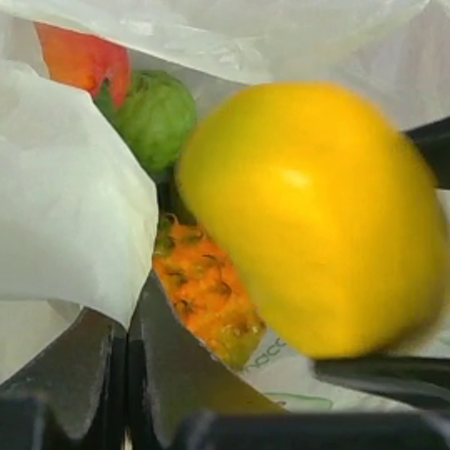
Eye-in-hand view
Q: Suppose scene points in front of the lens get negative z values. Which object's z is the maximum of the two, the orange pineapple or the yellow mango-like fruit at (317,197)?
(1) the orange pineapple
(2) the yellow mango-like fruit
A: 2
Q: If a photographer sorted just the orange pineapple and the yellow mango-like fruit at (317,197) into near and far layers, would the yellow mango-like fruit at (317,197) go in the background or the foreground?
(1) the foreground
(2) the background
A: 1
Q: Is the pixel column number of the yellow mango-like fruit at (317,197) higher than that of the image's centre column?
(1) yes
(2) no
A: 1
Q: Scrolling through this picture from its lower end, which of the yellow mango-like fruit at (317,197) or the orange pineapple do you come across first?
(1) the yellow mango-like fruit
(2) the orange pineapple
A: 2
